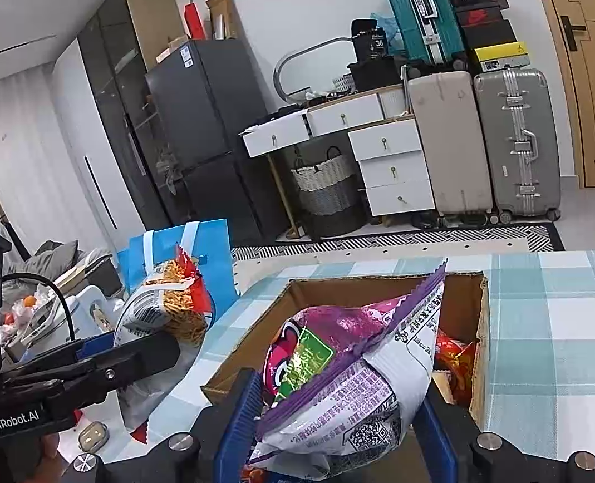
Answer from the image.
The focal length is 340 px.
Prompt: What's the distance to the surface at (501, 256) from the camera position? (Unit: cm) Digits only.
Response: 49.6

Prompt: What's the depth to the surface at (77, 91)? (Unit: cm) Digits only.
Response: 313.1

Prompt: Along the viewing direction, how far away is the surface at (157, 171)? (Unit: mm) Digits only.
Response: 3186

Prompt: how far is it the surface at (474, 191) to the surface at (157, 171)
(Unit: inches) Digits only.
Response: 111.2

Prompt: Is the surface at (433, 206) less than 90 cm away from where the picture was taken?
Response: No.

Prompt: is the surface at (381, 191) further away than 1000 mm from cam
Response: Yes.

